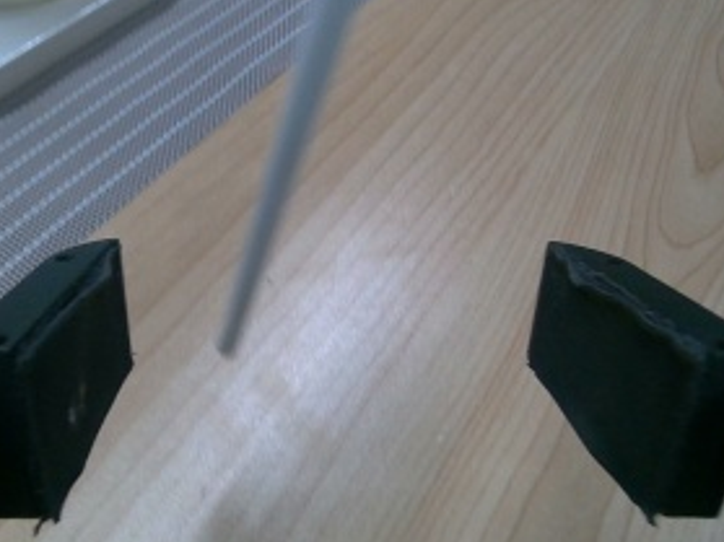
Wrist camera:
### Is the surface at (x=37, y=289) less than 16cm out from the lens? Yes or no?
Yes.

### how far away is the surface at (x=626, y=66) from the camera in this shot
26.7cm.

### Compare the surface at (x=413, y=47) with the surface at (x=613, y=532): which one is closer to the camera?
The surface at (x=613, y=532).

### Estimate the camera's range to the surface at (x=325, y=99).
24.1cm.

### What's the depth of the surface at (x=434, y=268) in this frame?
19.6cm.

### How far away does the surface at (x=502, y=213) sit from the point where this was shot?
21.2cm.

